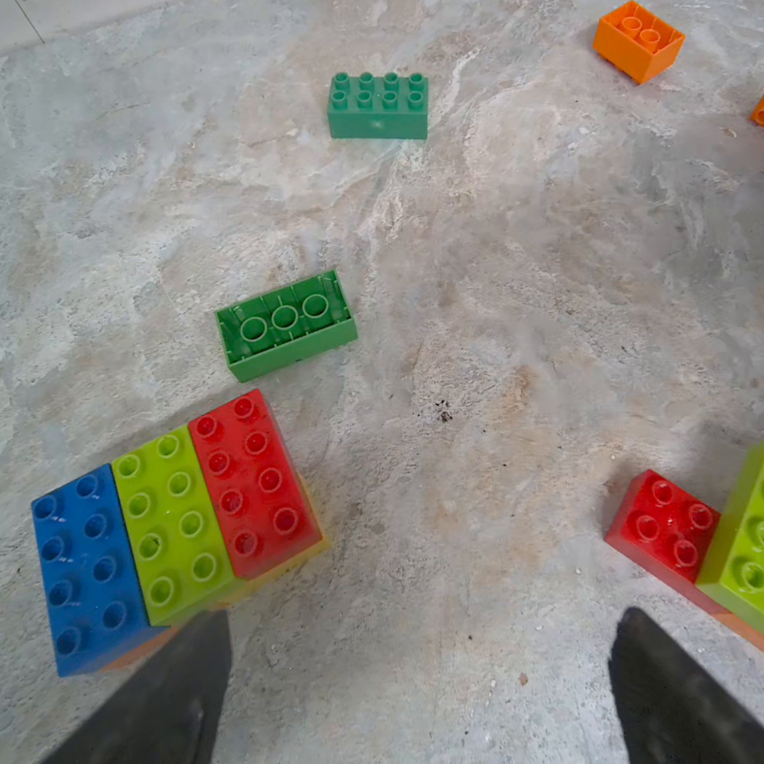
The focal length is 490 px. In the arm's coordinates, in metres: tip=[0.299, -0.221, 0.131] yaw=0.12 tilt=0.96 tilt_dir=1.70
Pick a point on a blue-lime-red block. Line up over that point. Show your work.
Blue-lime-red block: pixel (97, 613)
Going straight down, the gripper lands at: (424, 626)
Offset right in the picture ≈ -0.113 m
Offset up in the picture ≈ 0.004 m
Picture right, in the arm's axes = (cos(yaw), sin(yaw)) = (cos(0.12), sin(0.12)) = (0.993, 0.120)
Picture up, in the arm's axes = (-sin(yaw), cos(yaw)) = (-0.120, 0.993)
Move = offset right · picture right + offset up · picture up = -0.113 · (0.993, 0.120) + 0.004 · (-0.120, 0.993) = (-0.113, -0.010) m
Goal = tip + move = (0.299, -0.221) + (-0.113, -0.010) = (0.186, -0.231) m
Distance to move = √((-0.113)² + (-0.010)²) = 0.113 m
Lined up already (within 0.02 m)? 0.113 ≥ 0.02, so no
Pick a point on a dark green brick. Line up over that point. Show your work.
Dark green brick: pixel (374, 106)
Going straight down, the gripper lands at: (424, 626)
Offset right in the picture ≈ -0.029 m
Offset up in the picture ≈ 0.263 m
Picture right, in the arm's axes = (cos(yaw), sin(yaw)) = (cos(0.12), sin(0.12)) = (0.993, 0.120)
Picture up, in the arm's axes = (-sin(yaw), cos(yaw)) = (-0.120, 0.993)
Move = offset right · picture right + offset up · picture up = -0.029 · (0.993, 0.120) + 0.263 · (-0.120, 0.993) = (-0.060, 0.258) m
Goal = tip + move = (0.299, -0.221) + (-0.060, 0.258) = (0.239, 0.037) m
Distance to move = √((-0.060)² + 0.258²) = 0.265 m
Lined up already (within 0.02 m)? 0.265 ≥ 0.02, so no
